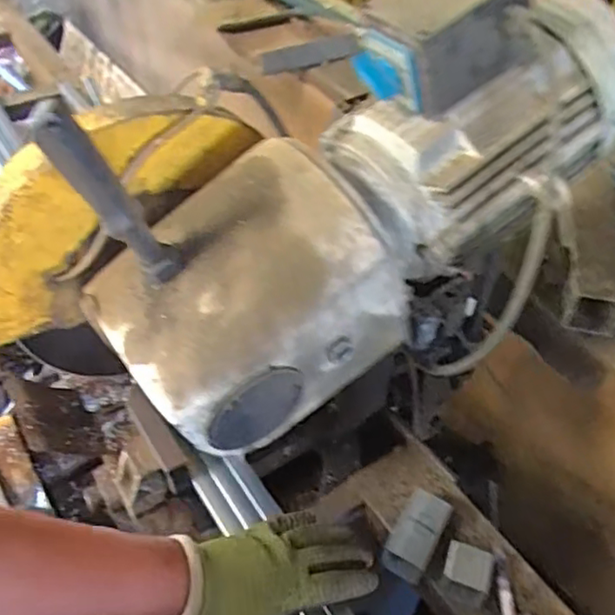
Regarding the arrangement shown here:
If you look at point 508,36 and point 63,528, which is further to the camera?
point 508,36

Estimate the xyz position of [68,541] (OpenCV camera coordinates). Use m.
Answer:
(-0.176, 0.172, 0.463)

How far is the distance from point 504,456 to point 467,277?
1.867 feet

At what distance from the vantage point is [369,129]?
1.955ft

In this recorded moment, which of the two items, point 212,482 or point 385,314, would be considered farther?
point 212,482

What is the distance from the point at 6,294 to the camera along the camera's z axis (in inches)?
22.46

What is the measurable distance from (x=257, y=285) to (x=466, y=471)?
36.97 inches

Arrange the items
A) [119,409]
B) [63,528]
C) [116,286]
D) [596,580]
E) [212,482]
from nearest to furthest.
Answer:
[63,528], [116,286], [212,482], [119,409], [596,580]

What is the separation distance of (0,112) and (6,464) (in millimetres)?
674

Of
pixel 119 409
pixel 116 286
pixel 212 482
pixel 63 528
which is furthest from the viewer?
pixel 119 409

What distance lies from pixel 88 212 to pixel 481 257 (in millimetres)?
606

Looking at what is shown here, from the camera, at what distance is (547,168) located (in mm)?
605

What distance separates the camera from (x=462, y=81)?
0.55 metres

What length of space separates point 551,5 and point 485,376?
0.86 m

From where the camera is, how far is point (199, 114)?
1.905 feet

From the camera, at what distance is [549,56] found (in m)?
0.57

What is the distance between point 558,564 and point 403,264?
1.06m

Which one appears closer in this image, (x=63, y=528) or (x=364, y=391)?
(x=63, y=528)

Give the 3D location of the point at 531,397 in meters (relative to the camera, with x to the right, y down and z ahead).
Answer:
(0.457, 0.184, 1.282)

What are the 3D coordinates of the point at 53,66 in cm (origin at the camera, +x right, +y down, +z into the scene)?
(-50.6, -48.0, 126.0)

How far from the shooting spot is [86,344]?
2.127 feet

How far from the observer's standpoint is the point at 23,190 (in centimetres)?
51.4

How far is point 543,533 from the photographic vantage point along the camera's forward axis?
137.8cm
